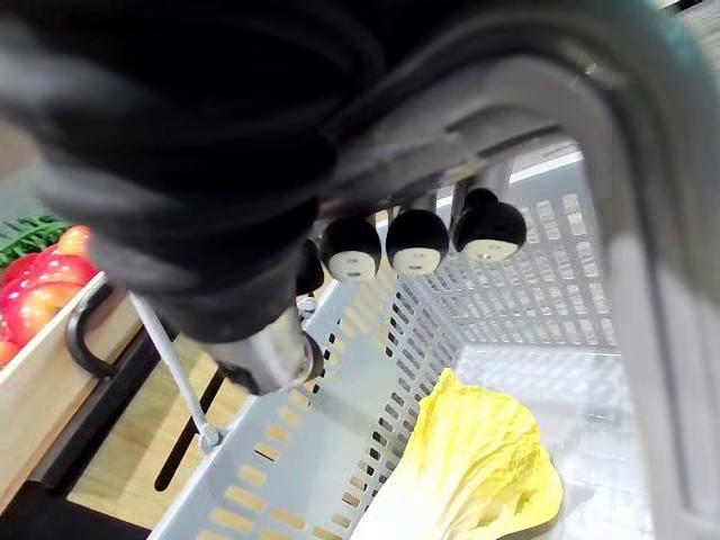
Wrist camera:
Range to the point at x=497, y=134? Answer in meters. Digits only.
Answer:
0.065
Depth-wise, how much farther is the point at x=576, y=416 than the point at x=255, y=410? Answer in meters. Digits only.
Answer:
0.064
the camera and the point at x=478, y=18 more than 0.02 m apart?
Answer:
yes
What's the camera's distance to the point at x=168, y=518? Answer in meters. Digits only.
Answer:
0.173
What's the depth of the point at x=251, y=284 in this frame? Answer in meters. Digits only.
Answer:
0.063
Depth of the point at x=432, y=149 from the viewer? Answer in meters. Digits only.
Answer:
0.072
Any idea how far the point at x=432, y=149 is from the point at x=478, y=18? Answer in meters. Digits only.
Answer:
0.026
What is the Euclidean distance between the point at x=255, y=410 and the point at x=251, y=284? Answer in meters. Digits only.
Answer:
0.166
